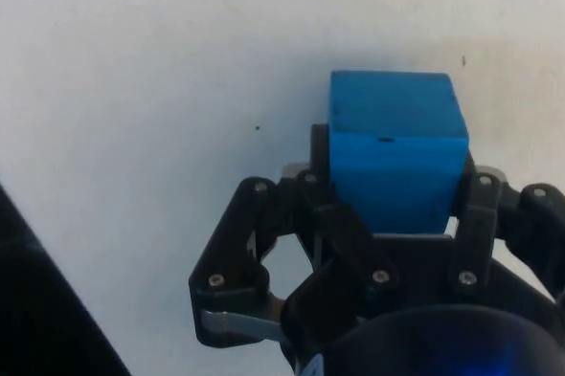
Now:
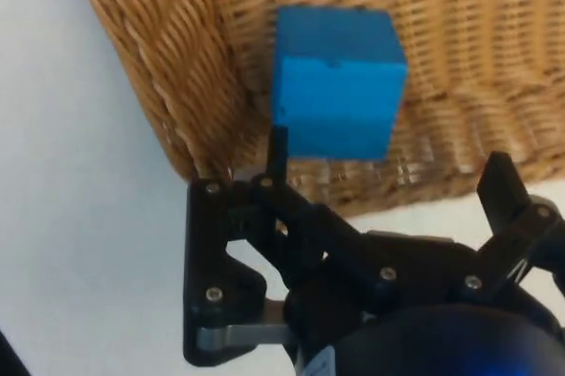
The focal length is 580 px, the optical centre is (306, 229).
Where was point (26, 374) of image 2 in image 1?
[43, 250]
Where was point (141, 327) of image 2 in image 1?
[157, 181]
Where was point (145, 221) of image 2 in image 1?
[133, 3]
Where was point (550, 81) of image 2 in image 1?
out of view
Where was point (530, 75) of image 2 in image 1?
out of view
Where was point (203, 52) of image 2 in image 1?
out of view
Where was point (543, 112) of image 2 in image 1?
out of view
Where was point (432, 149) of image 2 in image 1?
out of view
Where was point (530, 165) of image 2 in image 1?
out of view
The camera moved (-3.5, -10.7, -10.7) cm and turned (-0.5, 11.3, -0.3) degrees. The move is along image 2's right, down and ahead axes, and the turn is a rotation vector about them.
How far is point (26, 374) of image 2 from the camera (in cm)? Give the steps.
Same point in image 1: (43, 250)
Lens distortion: small
Corrected for the turn = (43, 250) rotated by (0.5, -11.3, 0.3) degrees = (-111, 245)
Shift in x = -111 - 26 = -137 px
Pixels from centre = -111 - 306 = -417 px
Depth = (focal length · move right - pixels from centre · move ahead) / shift = (580 · (-3.5) - (-417) · (-10.7)) / (-137) = (-2030 - 4461.9) / (-137) = -6491.9 / (-137) = 47.4 cm
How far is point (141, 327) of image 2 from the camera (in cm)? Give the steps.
Same point in image 1: (157, 181)
Lens distortion: small
Corrected for the turn = (157, 181) rotated by (0.5, -11.3, 0.3) degrees = (27, 171)
Shift in y = 171 - 327 = -156 px
Pixels from centre = 171 - 229 = -58 px
Depth = (focal length · move down - pixels from centre · move ahead) / shift = (580 · (-10.7) - (-58) · (-10.7)) / (-156) = (-6206 - 620.6) / (-156) = -6826.6 / (-156) = 43.8 cm
